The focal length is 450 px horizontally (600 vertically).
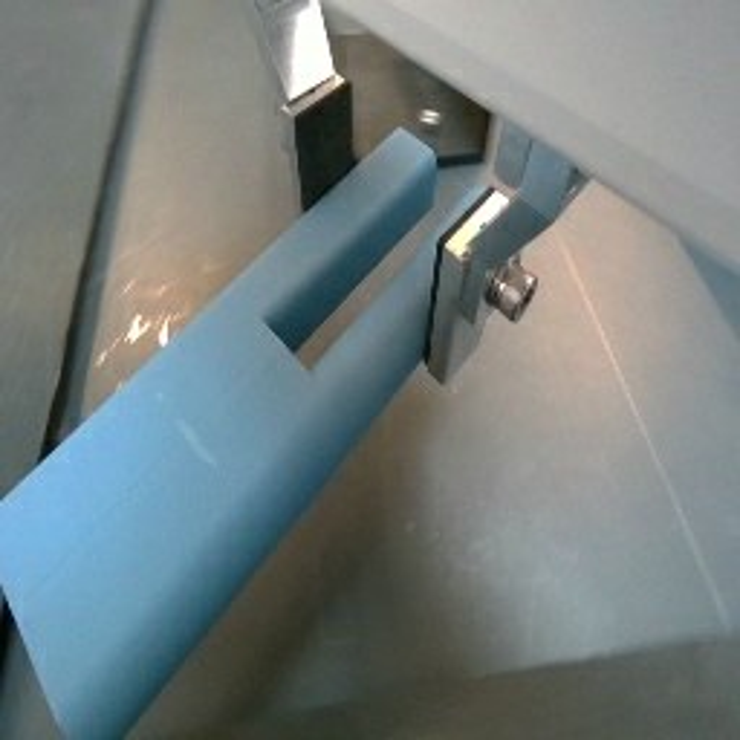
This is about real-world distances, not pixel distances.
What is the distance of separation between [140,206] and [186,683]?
0.20 metres

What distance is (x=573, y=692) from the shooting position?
0.13m

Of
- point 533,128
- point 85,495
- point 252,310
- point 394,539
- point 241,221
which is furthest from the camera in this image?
point 241,221

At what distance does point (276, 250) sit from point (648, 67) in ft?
0.35

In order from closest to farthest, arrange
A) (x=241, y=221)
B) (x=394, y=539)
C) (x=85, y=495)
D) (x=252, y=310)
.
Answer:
1. (x=85, y=495)
2. (x=252, y=310)
3. (x=394, y=539)
4. (x=241, y=221)

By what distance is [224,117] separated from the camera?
0.30 metres

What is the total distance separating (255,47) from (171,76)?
0.06 meters

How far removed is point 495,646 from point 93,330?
0.682 ft

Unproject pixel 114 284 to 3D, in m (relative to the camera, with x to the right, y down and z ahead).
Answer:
(-0.129, -0.033, 0.233)

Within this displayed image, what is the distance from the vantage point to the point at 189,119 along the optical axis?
0.30 m

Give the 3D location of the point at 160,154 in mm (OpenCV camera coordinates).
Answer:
(-126, -102, 282)

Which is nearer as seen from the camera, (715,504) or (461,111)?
(715,504)

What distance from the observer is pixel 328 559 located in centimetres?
17.0

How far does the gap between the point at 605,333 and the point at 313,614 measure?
16.4cm

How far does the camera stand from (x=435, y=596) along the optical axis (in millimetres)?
163

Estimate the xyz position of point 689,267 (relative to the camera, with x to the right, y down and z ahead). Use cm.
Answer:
(17.1, -4.0, 23.3)

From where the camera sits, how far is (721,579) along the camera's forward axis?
0.16 meters

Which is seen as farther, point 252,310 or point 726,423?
point 726,423

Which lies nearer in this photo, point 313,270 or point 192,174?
point 313,270

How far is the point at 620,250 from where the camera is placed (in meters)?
0.24

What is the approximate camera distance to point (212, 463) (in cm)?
11.1

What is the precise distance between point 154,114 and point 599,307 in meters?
0.29

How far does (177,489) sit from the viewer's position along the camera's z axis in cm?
10.8
